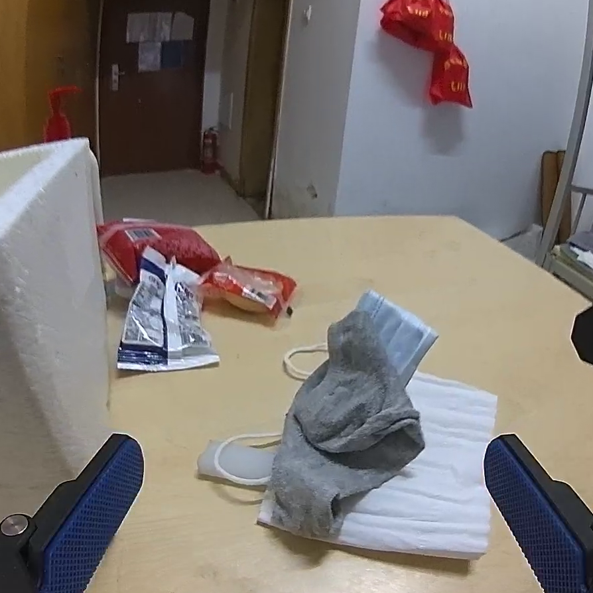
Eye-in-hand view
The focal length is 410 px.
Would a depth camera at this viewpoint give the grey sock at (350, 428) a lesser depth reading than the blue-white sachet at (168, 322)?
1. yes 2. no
1.
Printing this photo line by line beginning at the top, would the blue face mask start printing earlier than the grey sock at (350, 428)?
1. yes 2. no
1.
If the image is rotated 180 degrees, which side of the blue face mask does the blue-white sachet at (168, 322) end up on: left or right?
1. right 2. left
1.
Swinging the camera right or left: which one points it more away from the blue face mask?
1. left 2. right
1.
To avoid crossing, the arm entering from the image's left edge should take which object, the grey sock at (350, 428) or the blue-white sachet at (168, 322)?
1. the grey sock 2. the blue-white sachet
2.
